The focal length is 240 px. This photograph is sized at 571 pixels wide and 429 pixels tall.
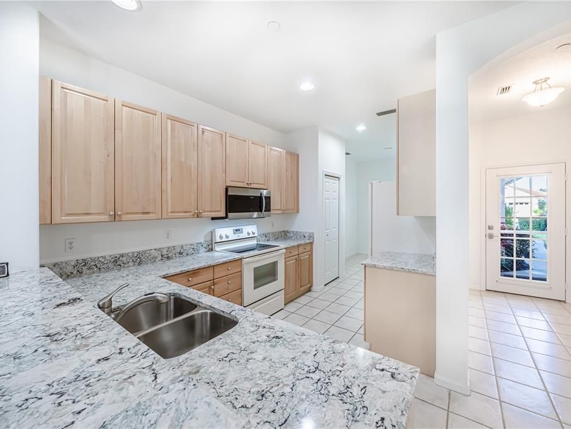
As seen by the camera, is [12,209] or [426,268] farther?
[426,268]

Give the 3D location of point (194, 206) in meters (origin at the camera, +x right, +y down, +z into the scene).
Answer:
(-0.99, -0.09, 2.71)

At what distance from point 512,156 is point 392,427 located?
4.75 meters

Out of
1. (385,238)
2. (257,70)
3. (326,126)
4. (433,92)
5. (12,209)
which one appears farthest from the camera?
(326,126)

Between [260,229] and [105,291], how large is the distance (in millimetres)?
2426

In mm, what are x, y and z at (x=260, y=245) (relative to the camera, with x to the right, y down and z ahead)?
(-359, 453, 3619)

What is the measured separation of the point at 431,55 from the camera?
2059 mm

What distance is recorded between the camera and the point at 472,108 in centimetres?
334

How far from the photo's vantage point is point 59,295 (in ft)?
3.89

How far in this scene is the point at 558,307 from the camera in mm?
3151

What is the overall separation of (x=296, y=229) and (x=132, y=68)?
306cm

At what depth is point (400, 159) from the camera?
2212 millimetres

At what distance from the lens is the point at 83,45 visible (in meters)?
2.11

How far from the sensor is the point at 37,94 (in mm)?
1704

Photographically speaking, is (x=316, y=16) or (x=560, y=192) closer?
(x=316, y=16)

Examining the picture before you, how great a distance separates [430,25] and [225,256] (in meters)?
2.82

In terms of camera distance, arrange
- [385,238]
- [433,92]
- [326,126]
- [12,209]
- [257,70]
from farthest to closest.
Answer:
[326,126]
[385,238]
[257,70]
[433,92]
[12,209]

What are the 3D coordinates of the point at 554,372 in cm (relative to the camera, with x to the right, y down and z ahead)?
(231, 135, 195)

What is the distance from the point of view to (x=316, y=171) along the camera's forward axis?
159 inches

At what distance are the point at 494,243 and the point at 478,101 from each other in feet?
7.38

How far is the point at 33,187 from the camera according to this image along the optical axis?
5.54 ft

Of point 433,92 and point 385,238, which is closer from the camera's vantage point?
point 433,92

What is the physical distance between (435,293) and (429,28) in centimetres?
205
